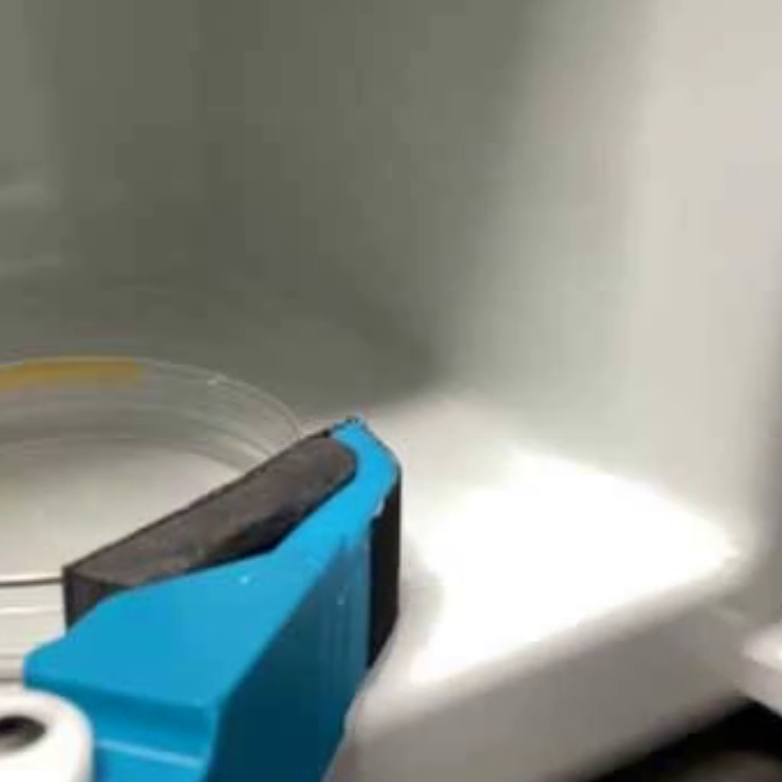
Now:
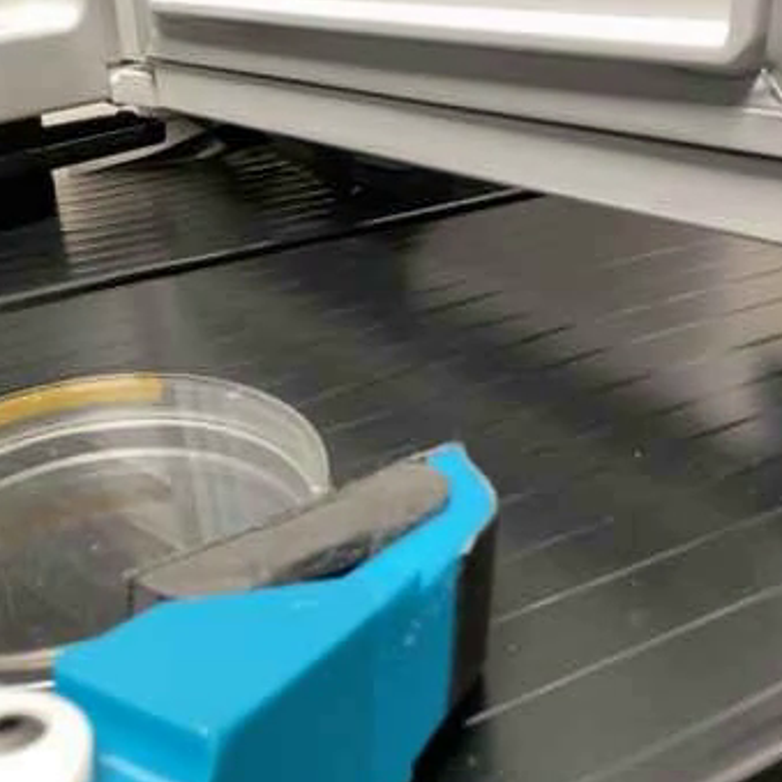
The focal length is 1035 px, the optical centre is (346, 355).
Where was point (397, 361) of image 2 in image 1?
out of view
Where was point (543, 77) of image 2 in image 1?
out of view
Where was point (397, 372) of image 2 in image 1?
out of view
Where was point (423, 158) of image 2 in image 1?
out of view
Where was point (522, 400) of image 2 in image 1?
out of view
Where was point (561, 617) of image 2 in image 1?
out of view
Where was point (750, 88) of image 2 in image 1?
out of view
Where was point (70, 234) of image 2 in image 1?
out of view
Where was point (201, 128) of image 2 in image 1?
out of view
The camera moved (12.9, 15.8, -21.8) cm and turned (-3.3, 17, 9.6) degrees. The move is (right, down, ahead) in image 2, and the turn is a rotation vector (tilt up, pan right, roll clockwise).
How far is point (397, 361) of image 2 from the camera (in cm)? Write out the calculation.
Same point in image 1: out of view, so can't triangulate
Depth: about 27.9 cm
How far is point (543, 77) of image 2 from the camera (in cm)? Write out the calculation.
Same point in image 1: out of view, so can't triangulate
Depth: about 26.9 cm
